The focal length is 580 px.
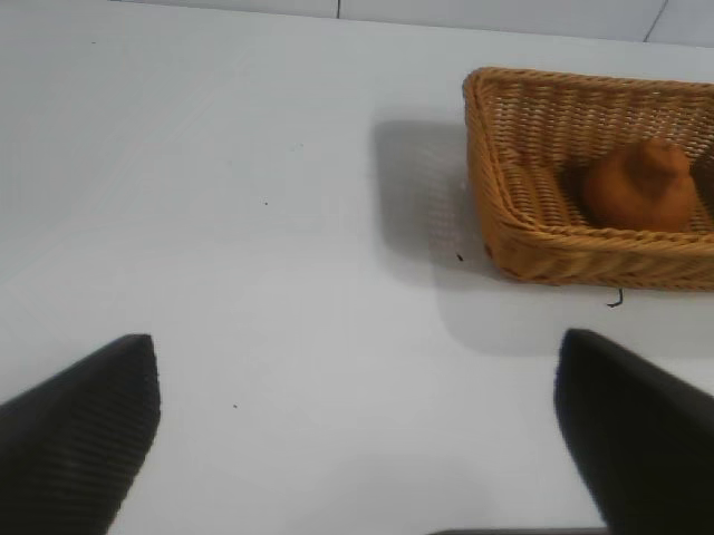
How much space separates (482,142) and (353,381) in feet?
0.64

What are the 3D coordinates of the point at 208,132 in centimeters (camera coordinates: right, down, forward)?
(-14.1, -10.9, 52.3)

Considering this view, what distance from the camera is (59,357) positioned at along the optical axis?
0.37m

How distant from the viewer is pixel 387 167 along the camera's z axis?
0.52 m

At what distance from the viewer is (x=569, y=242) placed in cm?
36.1

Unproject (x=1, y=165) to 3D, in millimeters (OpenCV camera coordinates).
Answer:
(-294, -71, 472)

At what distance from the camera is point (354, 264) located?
0.45 meters

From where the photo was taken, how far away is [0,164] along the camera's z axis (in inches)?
18.59

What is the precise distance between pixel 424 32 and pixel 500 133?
218 mm

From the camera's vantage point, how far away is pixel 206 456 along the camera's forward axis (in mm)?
345

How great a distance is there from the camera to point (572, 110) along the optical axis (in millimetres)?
503

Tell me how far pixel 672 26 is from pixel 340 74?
41.5cm

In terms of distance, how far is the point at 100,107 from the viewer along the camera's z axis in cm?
52.8

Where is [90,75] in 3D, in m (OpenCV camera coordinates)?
(-0.261, -0.170, 0.555)

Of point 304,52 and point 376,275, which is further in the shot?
point 304,52

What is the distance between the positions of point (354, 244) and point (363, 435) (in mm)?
154

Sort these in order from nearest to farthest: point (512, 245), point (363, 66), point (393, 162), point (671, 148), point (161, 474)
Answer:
point (161, 474) → point (512, 245) → point (671, 148) → point (393, 162) → point (363, 66)

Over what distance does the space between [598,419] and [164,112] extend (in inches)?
20.03

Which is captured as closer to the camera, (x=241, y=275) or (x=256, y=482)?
(x=256, y=482)

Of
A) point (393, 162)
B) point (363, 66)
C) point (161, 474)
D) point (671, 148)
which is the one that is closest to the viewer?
point (161, 474)

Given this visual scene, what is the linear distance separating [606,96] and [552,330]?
0.21m

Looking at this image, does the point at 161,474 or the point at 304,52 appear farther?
the point at 304,52

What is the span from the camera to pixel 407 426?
1.214 ft
